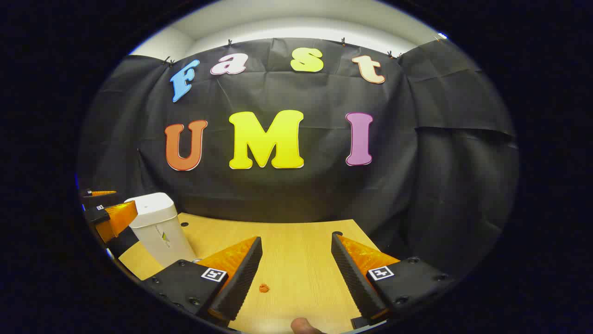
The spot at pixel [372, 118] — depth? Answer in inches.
26 in
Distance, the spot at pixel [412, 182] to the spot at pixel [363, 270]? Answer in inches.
36 in
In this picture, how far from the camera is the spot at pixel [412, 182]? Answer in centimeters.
71 cm
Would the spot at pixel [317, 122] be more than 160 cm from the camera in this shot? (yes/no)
no
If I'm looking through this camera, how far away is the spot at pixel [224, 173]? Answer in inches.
27 in
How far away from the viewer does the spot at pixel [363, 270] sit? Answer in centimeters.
7 cm
